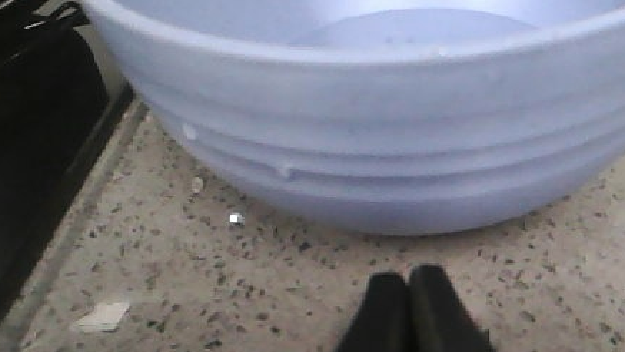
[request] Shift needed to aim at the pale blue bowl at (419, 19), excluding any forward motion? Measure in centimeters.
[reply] 0.5cm right; 2.3cm up
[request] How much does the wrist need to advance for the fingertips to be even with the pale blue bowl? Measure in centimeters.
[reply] about 13.8cm
